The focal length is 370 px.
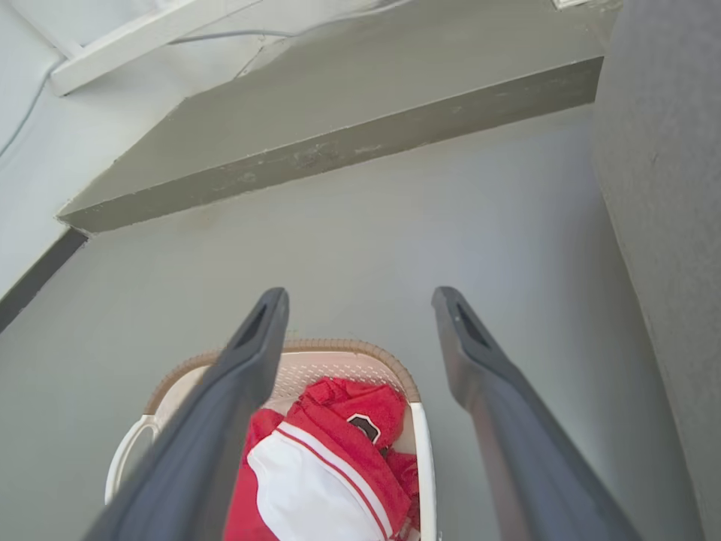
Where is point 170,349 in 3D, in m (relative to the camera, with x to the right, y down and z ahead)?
(-0.302, 0.125, 0.569)

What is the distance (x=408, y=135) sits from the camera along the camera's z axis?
56.1cm

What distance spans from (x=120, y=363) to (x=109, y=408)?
72 millimetres

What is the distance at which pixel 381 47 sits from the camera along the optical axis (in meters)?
0.612

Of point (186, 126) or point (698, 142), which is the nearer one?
point (698, 142)

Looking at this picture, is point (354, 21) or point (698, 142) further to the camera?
point (354, 21)

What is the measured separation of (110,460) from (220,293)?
0.285m

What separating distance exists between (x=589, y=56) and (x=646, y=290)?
13.67 inches

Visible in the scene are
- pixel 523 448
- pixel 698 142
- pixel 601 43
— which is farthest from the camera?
pixel 601 43

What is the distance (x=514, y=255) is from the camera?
45.0 cm

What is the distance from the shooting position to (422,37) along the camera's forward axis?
1.916 feet

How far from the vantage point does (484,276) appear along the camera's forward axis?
1.480 ft

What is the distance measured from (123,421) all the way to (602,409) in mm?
624

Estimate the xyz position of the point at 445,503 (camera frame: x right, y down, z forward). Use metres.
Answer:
(0.082, 0.226, 0.356)

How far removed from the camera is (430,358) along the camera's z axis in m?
0.425

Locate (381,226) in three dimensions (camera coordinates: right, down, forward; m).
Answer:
(0.031, -0.064, 0.537)

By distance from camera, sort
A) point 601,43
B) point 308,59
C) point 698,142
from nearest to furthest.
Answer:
1. point 698,142
2. point 601,43
3. point 308,59

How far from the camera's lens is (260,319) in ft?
0.305

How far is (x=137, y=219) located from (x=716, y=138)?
85.4cm

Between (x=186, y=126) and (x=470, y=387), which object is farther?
(x=186, y=126)

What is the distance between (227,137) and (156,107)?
0.247 m

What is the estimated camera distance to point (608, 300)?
15.44 inches

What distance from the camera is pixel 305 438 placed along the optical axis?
366mm
